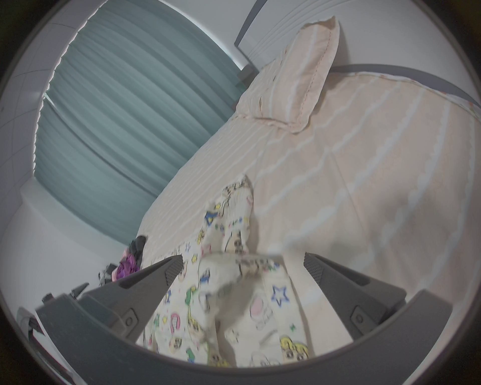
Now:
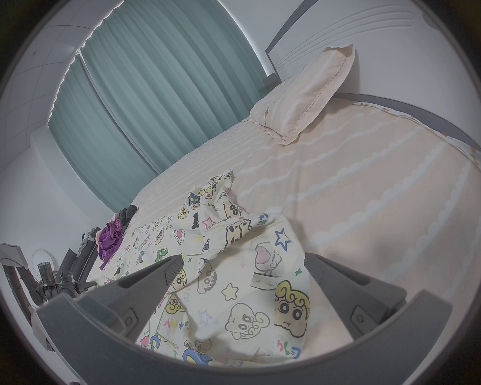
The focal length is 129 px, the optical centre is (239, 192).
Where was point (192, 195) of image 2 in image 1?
[209, 213]
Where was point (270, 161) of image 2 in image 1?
[290, 153]
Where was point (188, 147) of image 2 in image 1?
[181, 160]
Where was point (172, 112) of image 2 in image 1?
[155, 130]
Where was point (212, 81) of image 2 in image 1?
[188, 87]
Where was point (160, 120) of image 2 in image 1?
[145, 140]
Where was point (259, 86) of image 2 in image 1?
[235, 82]
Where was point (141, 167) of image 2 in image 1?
[137, 193]
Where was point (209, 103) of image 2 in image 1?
[189, 111]
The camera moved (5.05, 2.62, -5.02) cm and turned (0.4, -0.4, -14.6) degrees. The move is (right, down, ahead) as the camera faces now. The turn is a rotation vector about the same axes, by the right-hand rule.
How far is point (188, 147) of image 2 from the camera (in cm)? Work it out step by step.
Match in image 1: (181, 160)
Lens distortion: small
With the camera's turn undone = (181, 160) rotated by (-0.4, 0.4, 14.6) degrees = (192, 148)
Shift in x = 192 - 188 = 4 px, too small to triangulate
Depth ≈ 143.5 cm
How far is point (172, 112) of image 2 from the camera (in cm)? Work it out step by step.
Match in image 1: (155, 130)
Lens distortion: too large to triangulate
Depth ≈ 118.2 cm
